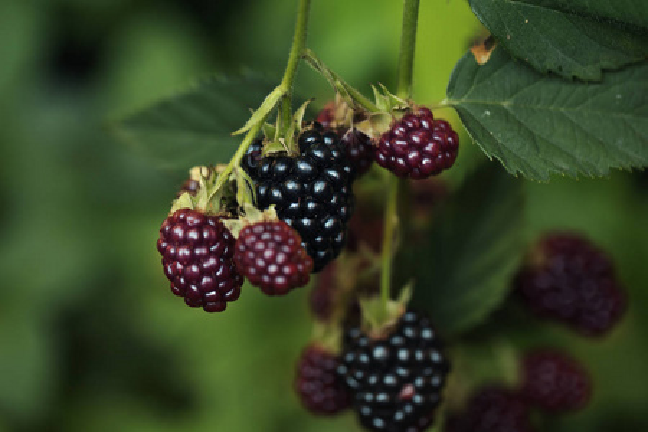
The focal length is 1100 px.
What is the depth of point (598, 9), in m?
0.17
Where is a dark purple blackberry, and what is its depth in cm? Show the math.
Position in the image: (308, 192)
Opposite edges: (257, 143), (339, 254)
Apparent size = √((339 − 257)² + (254 − 143)²) = 138 px
Physical size ≈ 2.1 cm
Depth = focal length × physical size ÷ apparent size = 1100 × 2.1 ÷ 138 = 16.7 cm
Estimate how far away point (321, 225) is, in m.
0.17
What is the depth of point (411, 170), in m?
0.17
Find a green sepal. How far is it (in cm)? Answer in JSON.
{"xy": [262, 110], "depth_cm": 16.8}
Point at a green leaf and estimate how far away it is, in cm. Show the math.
Position in the image: (471, 252)
Opposite edges: (439, 329), (503, 172)
Apparent size = √((503 − 439)² + (329 − 172)²) = 170 px
Physical size ≈ 3.4 cm
Depth = focal length × physical size ÷ apparent size = 1100 × 3.4 ÷ 170 = 22.0 cm
